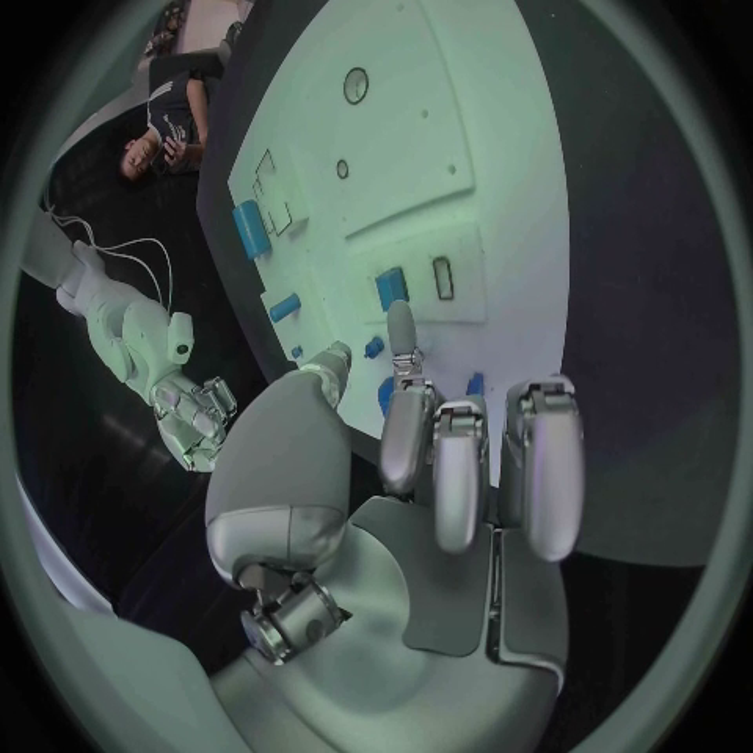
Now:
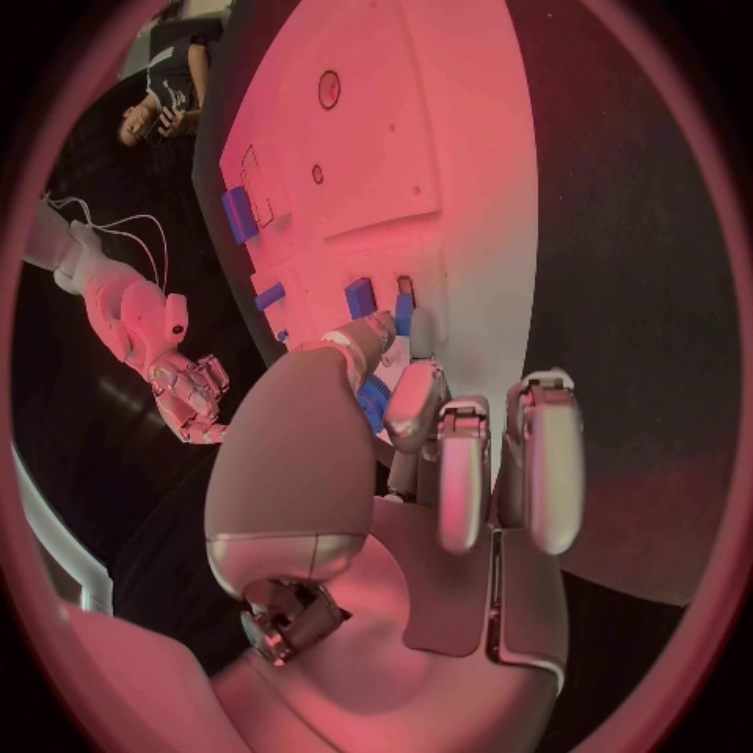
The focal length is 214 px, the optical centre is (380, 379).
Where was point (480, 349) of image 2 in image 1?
[520, 325]
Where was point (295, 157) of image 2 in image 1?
[315, 156]
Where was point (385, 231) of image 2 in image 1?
[416, 216]
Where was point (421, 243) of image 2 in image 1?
[456, 223]
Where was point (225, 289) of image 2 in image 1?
[229, 321]
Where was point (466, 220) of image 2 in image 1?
[500, 194]
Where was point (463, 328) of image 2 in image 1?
[502, 306]
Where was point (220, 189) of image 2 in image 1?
[228, 206]
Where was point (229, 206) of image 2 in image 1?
[240, 219]
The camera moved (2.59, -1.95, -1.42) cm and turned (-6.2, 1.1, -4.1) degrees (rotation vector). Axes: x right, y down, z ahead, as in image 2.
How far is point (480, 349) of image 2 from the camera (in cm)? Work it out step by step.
In image 1: (520, 325)
Lens distortion: too large to triangulate
Estimated depth ≈ 13.9 cm
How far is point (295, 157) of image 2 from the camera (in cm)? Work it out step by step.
In image 1: (315, 156)
Lens distortion: too large to triangulate
Estimated depth ≈ 13.6 cm
